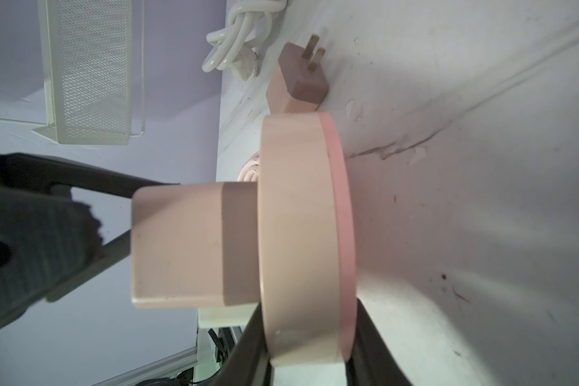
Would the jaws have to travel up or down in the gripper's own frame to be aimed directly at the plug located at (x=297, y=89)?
It's up in the gripper's frame.
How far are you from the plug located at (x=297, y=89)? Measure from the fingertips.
Estimated at 12 cm.
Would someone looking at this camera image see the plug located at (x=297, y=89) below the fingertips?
No.
